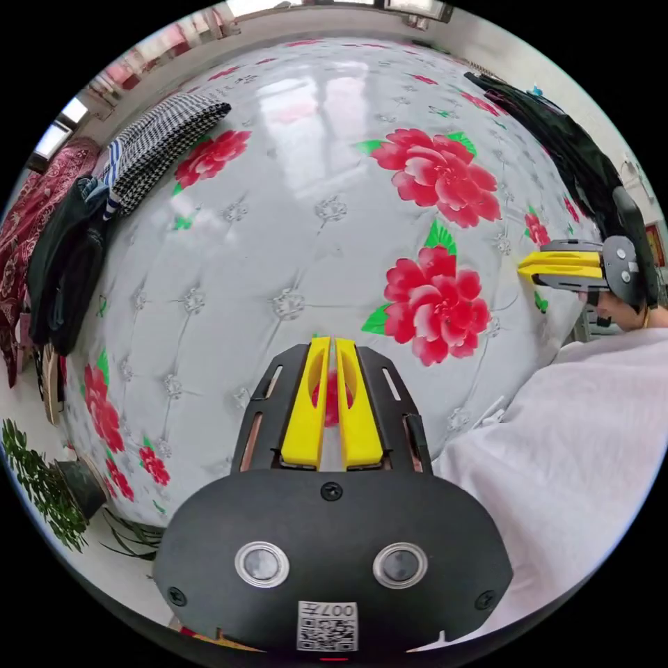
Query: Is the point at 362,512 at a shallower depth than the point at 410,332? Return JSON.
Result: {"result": true}
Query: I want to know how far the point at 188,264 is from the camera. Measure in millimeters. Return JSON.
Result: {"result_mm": 191}
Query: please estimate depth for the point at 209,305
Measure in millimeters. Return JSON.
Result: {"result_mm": 191}
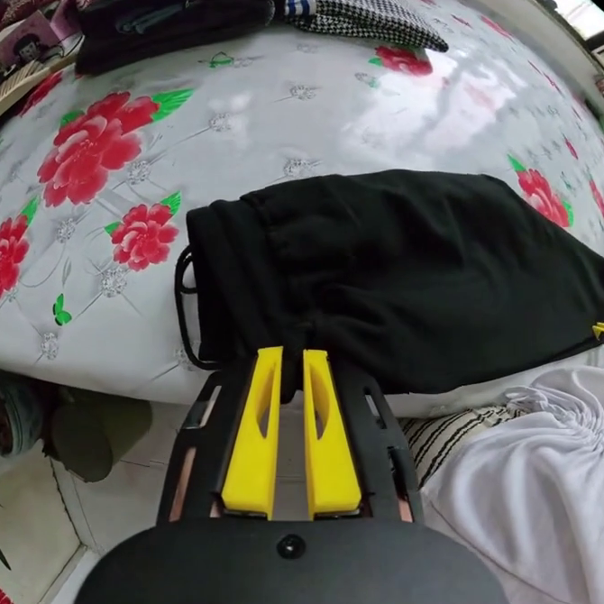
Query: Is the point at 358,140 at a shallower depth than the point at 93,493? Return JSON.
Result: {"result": true}
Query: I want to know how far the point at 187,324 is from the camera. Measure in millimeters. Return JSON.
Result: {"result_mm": 227}
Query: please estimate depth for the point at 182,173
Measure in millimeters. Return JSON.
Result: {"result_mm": 251}
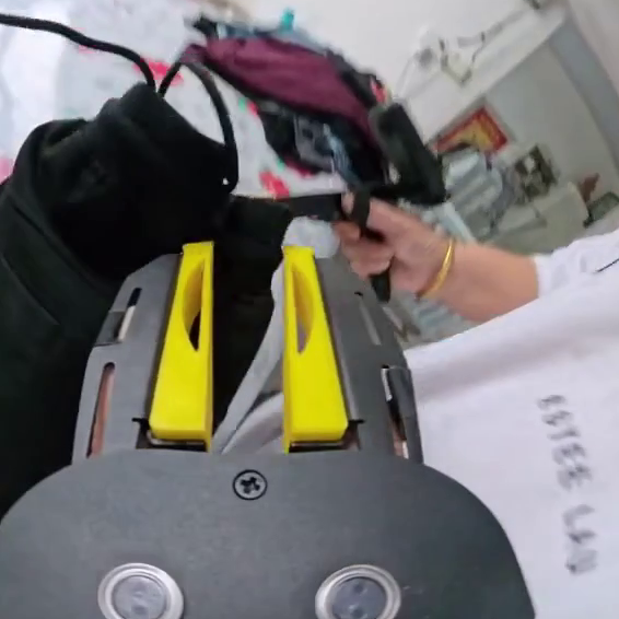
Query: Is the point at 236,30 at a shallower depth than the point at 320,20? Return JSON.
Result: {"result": true}
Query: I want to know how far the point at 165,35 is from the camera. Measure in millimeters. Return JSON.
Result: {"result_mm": 581}
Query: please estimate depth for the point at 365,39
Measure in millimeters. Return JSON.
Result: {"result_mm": 1223}
